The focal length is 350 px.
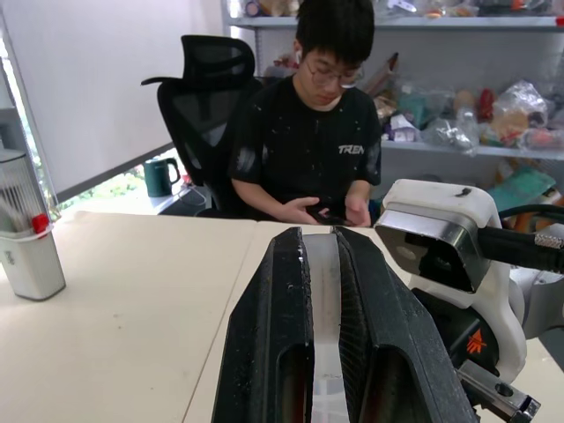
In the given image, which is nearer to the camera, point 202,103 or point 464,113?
point 202,103

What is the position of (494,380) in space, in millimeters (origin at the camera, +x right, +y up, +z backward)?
(89, -70, -144)

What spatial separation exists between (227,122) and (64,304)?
2.432 feet

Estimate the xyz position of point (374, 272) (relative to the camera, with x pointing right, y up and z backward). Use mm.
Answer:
(20, -13, -74)

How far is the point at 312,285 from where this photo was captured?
0.286 feet

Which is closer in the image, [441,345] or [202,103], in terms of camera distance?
[441,345]

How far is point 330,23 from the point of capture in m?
0.732

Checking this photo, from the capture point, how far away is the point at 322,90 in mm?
826

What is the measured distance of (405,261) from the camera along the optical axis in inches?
6.66

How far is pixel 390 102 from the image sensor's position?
1.538m

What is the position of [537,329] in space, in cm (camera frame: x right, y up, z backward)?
(14.3, -6.5, -19.3)

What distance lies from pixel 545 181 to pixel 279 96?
1181mm

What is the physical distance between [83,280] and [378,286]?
0.515 meters

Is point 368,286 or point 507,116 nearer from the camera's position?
point 368,286

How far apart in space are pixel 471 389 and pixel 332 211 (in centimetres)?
83.5

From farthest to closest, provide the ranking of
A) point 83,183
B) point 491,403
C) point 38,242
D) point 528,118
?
point 528,118 → point 83,183 → point 38,242 → point 491,403

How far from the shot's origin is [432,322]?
6.6 cm

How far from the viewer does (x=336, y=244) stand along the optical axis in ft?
0.304

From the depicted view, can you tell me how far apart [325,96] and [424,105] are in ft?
2.834

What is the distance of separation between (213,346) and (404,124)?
1385 mm

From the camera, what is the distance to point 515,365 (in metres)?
0.165

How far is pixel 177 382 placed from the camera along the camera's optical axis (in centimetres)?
34.0

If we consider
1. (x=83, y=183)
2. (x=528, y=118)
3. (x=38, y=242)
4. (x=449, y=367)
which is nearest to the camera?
(x=449, y=367)
